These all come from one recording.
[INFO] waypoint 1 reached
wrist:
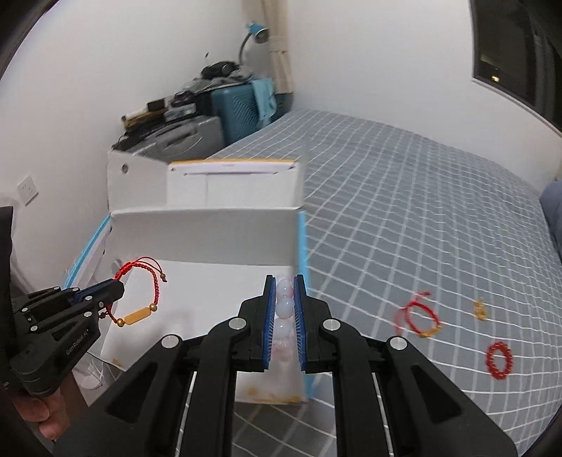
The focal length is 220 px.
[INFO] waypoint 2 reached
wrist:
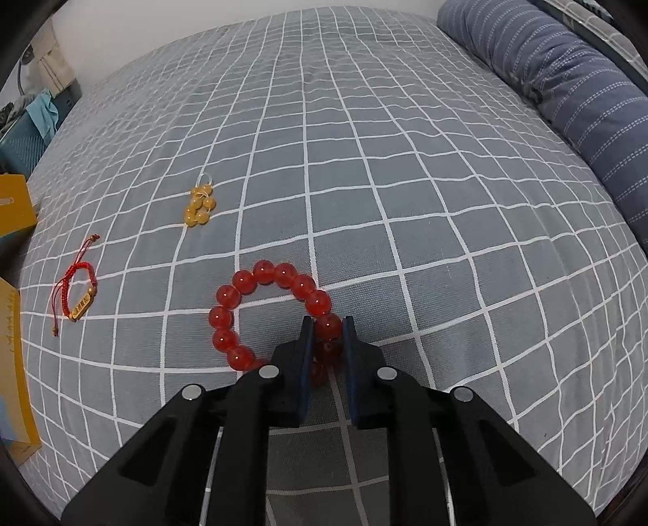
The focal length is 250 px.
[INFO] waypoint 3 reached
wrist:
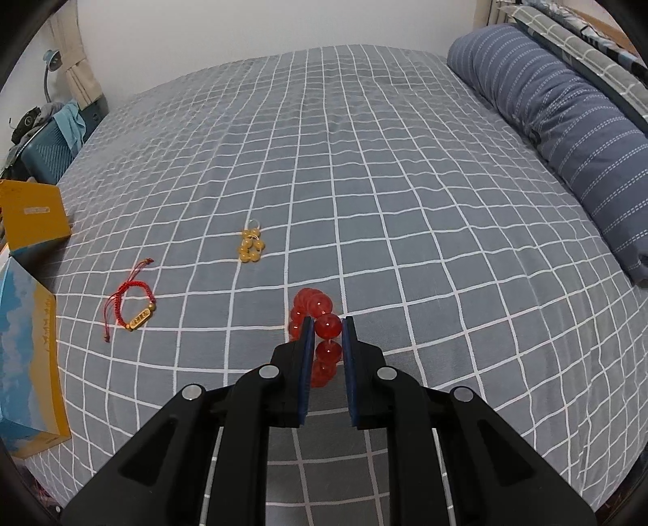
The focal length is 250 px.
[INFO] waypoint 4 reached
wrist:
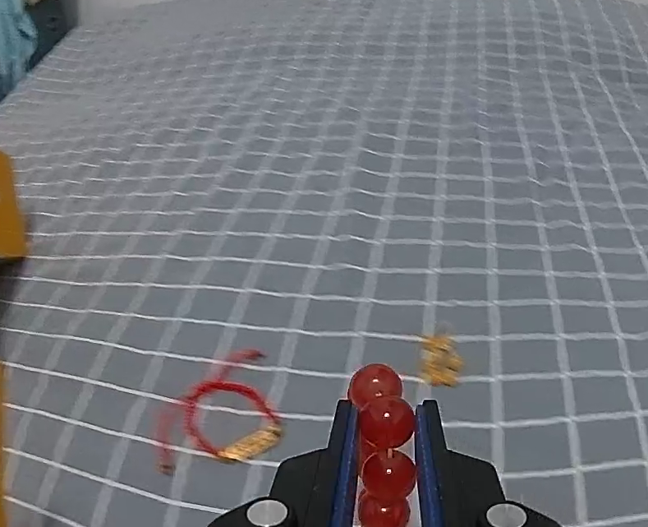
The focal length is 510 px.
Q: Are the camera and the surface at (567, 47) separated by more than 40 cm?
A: Yes
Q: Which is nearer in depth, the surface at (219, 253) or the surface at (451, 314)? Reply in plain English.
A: Of the surface at (219, 253) and the surface at (451, 314), the lower depth value goes to the surface at (451, 314).
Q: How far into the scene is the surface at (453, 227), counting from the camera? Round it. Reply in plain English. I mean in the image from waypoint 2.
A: The distance from the camera to the surface at (453, 227) is 16 cm.
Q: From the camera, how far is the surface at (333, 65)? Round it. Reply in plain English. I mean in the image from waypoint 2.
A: Measured from the camera, the surface at (333, 65) is 34 cm away.
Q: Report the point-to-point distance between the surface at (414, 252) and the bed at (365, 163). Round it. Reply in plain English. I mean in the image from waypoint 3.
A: Taking depth into account, the surface at (414, 252) and the bed at (365, 163) are 17 cm apart.
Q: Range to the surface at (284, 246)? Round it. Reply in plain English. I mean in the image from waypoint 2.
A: Relative to the camera, the surface at (284, 246) sits at a depth of 15 cm.
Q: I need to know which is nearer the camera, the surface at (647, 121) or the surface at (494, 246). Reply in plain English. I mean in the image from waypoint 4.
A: Measured from the camera, the closer of the surface at (647, 121) and the surface at (494, 246) is the surface at (494, 246).
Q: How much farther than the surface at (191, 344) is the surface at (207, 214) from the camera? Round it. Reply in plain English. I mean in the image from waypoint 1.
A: The depth gap between the surface at (191, 344) and the farther surface at (207, 214) is 22 cm.
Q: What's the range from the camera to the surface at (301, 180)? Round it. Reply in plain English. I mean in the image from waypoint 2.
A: The estimated depth of the surface at (301, 180) from the camera is 18 cm.
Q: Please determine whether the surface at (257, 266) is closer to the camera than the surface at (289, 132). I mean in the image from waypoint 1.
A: Yes
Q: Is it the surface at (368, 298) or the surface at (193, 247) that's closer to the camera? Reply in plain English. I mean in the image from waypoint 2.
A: Of the surface at (368, 298) and the surface at (193, 247), the one in front from the camera's view is the surface at (368, 298).
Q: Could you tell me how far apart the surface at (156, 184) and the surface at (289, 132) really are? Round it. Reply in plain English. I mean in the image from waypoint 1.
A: Straight-line distance, the surface at (156, 184) to the surface at (289, 132): 66 cm.
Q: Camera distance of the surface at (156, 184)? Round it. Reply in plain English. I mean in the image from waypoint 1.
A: The surface at (156, 184) has a depth from the camera of 45 cm.
